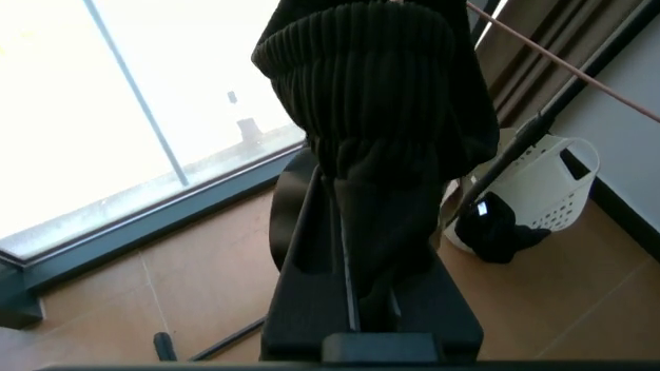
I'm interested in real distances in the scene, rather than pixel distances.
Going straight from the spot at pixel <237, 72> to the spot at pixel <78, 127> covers 0.475m.
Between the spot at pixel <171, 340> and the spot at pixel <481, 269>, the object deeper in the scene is the spot at pixel <481, 269>.
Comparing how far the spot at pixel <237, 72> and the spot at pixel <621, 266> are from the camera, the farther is the spot at pixel <621, 266>.
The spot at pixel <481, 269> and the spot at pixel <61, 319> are 1.413m apart.
